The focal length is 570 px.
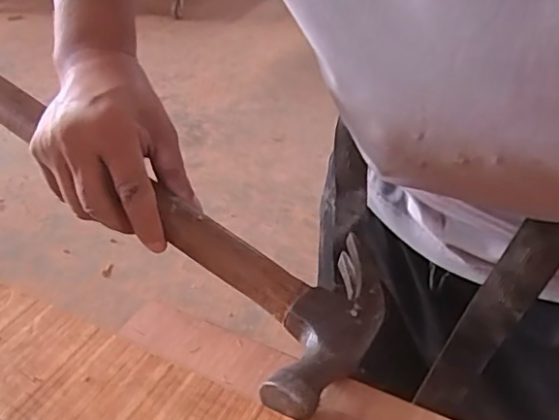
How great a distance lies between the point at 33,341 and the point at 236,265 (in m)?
0.13

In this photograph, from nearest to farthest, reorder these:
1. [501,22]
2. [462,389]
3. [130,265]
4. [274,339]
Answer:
[501,22] → [462,389] → [274,339] → [130,265]

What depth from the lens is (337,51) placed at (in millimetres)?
306

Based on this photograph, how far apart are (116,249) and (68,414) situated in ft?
5.30

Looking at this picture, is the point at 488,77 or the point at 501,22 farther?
the point at 488,77

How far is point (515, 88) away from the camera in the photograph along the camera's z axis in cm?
25.1

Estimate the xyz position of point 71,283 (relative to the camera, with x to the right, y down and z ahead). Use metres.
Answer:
(-0.659, 0.232, 1.686)

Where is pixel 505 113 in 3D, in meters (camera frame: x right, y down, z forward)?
(0.096, -0.041, 0.269)

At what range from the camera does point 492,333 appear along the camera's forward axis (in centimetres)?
43.5

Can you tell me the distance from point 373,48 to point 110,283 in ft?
5.15

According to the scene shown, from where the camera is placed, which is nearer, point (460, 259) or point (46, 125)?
point (46, 125)

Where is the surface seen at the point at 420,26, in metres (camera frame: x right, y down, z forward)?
(0.057, -0.077, 0.255)

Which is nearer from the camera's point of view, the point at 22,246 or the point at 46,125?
the point at 46,125

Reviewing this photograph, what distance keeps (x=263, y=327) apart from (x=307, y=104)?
1.38 m

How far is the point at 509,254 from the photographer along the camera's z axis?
393mm

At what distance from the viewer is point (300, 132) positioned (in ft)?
8.10

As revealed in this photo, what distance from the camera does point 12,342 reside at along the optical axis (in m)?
0.33

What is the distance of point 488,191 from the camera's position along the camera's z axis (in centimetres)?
34.5

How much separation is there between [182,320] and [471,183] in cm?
19.3

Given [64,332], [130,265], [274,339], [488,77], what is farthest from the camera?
[130,265]

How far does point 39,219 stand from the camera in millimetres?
2046

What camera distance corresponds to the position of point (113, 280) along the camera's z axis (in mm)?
1721

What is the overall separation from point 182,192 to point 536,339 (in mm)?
315
